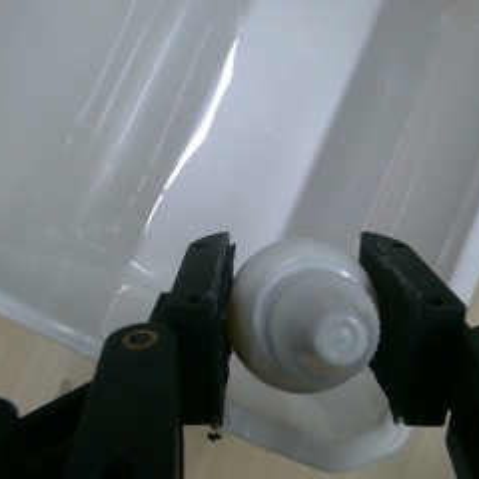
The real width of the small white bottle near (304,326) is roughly 1.1 inches.
